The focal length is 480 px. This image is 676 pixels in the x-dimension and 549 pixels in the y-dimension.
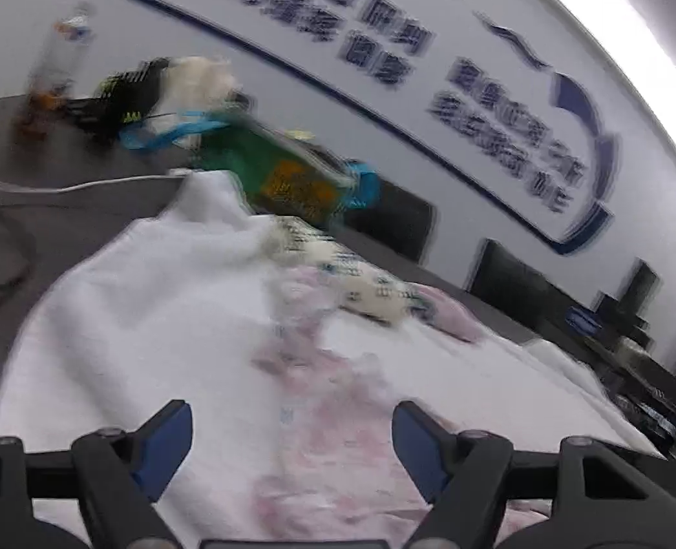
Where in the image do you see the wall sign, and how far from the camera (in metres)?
(360, 43), 2.585 metres

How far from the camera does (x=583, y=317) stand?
2.99 m

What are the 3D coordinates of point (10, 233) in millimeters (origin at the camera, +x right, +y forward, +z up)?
(-252, 308, 35)

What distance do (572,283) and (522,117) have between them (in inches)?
58.34

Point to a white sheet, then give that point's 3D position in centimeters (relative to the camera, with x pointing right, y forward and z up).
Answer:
(140,308), at (-13.4, 30.6, -2.3)

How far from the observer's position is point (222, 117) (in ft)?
2.70

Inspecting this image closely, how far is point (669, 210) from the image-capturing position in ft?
12.07

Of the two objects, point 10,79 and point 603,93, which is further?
point 603,93

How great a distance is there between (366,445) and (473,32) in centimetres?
303.3

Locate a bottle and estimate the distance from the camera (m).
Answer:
(63, 56), 0.529 m

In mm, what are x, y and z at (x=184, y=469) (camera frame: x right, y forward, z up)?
(-69, 199, -90)

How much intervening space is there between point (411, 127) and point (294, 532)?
2899mm

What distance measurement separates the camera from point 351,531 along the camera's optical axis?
218 mm

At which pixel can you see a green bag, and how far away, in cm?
(289, 166), 83.5 cm

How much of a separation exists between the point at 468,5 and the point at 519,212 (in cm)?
149.2

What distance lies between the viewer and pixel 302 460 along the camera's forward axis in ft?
0.87

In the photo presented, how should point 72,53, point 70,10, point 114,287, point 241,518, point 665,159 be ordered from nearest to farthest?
1. point 241,518
2. point 114,287
3. point 72,53
4. point 70,10
5. point 665,159

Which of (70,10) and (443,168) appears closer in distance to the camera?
(70,10)

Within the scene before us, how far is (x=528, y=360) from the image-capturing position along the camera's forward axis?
3.103 ft

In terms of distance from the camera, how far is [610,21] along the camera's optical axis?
8.868ft

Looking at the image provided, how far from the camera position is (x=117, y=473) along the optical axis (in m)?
0.07
